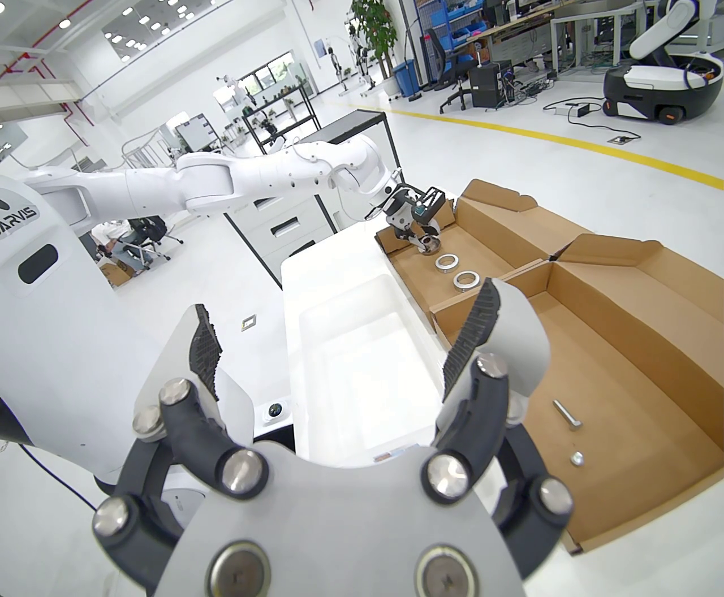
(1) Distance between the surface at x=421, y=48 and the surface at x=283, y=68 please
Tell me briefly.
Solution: Approximately 2.60 metres.
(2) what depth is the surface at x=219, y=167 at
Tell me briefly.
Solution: Maybe 0.49 metres.
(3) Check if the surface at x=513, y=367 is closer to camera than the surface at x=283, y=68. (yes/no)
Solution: yes
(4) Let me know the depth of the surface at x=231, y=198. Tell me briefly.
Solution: Depth: 0.51 metres.
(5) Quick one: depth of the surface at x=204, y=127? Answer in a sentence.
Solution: Its depth is about 5.06 metres.
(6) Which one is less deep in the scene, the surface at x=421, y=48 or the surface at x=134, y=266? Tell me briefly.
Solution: Closer: the surface at x=134, y=266
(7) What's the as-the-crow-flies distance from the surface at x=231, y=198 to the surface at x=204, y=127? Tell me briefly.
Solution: About 5.93 metres.
